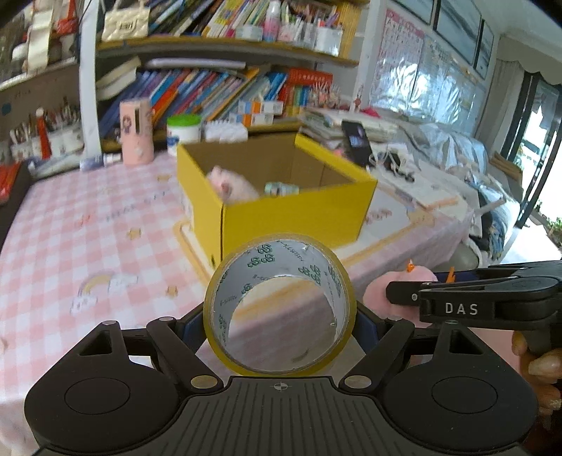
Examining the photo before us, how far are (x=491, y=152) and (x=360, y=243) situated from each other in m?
3.797

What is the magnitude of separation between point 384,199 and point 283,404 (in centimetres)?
62.2

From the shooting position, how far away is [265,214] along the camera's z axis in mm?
290

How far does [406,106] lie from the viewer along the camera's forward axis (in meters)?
1.629

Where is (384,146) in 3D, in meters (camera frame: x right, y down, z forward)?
(0.340, -0.319, 0.788)

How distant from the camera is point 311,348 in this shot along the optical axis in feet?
1.419

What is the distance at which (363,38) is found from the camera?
0.774 m

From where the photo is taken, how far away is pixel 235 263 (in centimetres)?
14.3

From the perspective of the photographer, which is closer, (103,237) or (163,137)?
(103,237)

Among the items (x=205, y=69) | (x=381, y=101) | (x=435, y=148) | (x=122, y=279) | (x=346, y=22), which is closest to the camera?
(x=122, y=279)

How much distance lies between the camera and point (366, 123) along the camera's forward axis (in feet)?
2.559

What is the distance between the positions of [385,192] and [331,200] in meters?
0.372

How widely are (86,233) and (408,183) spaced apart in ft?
2.603

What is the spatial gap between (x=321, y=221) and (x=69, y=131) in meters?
0.830

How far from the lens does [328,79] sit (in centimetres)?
93.5

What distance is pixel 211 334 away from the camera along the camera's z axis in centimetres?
11.3

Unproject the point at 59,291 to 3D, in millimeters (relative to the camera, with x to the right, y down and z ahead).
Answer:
(-310, 69, 262)

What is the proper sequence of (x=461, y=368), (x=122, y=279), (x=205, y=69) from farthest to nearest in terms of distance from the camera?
(x=205, y=69)
(x=122, y=279)
(x=461, y=368)

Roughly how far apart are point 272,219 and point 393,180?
0.534 m

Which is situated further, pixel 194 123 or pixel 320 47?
pixel 320 47

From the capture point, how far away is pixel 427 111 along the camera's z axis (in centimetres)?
183.3

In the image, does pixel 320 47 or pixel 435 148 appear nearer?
pixel 320 47

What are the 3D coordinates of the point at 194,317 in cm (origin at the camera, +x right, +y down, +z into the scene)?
(-4.1, 3.5, 11.5)
